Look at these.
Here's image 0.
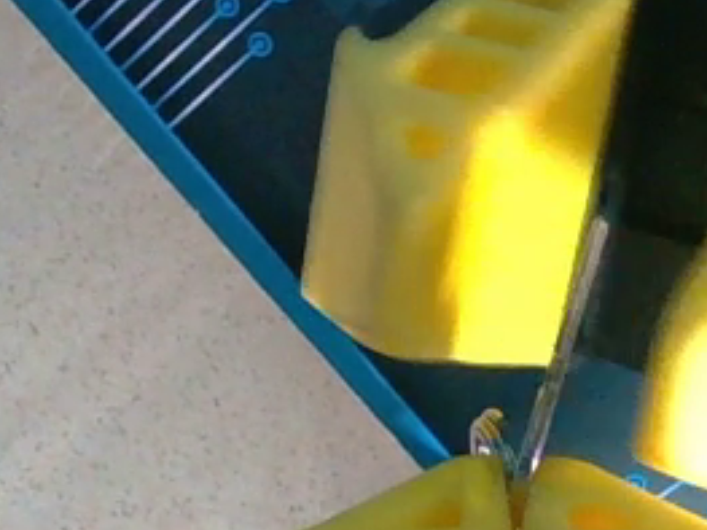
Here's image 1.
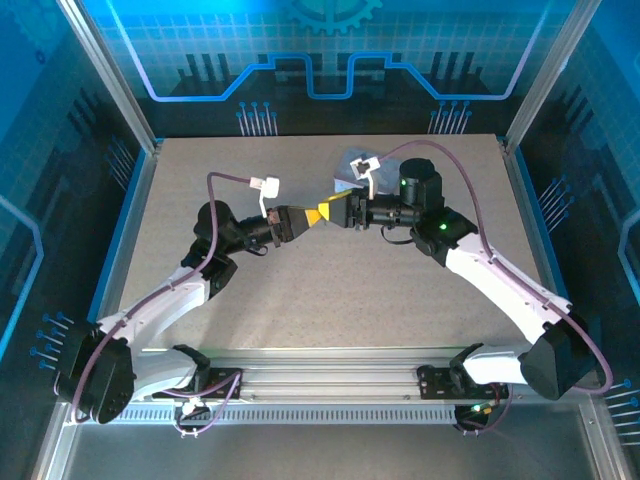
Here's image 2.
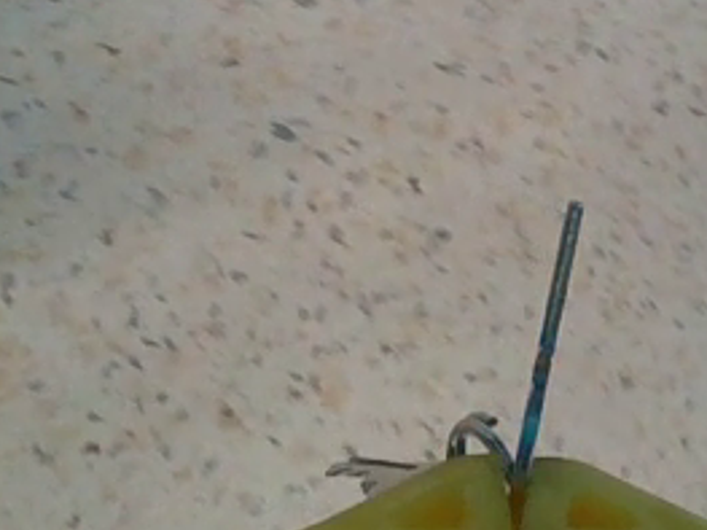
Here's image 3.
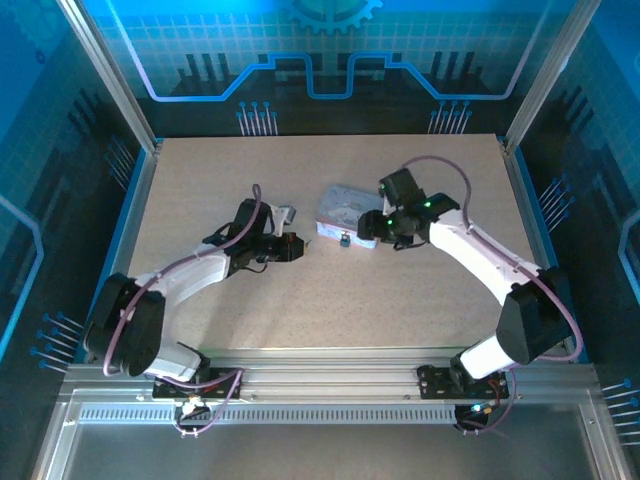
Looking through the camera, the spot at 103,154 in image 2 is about eighteen centimetres away.
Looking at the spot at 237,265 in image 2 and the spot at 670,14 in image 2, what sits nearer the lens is the spot at 237,265 in image 2.
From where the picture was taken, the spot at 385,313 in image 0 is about ten centimetres away.
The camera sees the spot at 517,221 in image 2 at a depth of twenty-two centimetres.
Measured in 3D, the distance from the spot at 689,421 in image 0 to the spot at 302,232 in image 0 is seventy-two centimetres.
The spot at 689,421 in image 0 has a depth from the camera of eight centimetres.
